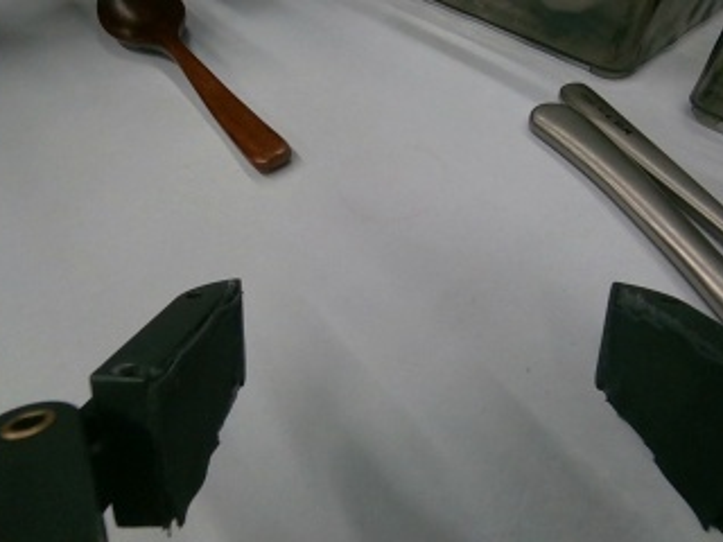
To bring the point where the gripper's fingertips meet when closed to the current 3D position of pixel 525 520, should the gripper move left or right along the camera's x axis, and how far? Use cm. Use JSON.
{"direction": "right", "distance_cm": 2.5}

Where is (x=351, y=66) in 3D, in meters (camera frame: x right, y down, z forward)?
(-0.004, -0.093, 0.224)

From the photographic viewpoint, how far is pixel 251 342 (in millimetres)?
143

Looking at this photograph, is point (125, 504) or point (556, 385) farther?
point (556, 385)

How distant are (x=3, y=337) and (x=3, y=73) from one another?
0.182 metres

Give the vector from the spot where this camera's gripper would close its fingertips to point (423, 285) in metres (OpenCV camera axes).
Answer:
(0.007, -0.002, 0.035)

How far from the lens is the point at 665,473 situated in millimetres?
76

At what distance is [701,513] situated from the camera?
6.8 cm

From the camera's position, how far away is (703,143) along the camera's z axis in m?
0.169

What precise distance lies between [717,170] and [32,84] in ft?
1.003

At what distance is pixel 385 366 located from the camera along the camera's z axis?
0.436 feet

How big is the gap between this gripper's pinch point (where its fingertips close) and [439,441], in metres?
0.036

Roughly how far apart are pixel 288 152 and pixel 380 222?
5.0 centimetres

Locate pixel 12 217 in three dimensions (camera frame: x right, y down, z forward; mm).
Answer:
(-134, -20, 190)

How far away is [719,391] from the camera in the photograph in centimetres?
6.5

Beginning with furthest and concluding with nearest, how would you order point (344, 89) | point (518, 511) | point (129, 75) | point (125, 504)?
point (129, 75) > point (344, 89) > point (518, 511) > point (125, 504)

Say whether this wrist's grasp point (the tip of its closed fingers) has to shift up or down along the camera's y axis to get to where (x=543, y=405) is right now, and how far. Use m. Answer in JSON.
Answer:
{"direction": "down", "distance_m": 0.027}

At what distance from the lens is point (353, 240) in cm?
16.1

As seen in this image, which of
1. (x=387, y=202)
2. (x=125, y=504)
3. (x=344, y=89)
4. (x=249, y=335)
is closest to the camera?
(x=125, y=504)

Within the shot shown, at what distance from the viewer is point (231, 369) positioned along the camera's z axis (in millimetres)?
85

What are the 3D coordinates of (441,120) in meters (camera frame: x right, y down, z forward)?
(0.032, -0.059, 0.192)

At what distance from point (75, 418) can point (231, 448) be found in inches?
2.71

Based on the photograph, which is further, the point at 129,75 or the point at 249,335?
the point at 129,75

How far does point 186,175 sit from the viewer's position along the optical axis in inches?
7.58

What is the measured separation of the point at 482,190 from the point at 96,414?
13.6 cm

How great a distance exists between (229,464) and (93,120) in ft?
0.583
